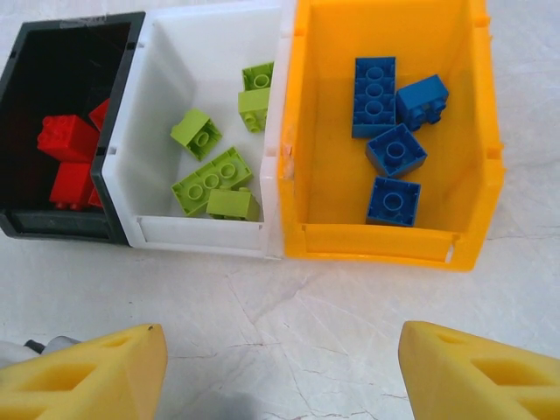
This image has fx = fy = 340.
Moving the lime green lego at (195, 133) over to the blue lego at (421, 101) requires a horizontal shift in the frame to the right.
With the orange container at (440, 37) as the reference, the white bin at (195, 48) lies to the left in the picture.
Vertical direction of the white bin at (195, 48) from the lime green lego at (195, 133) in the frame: up
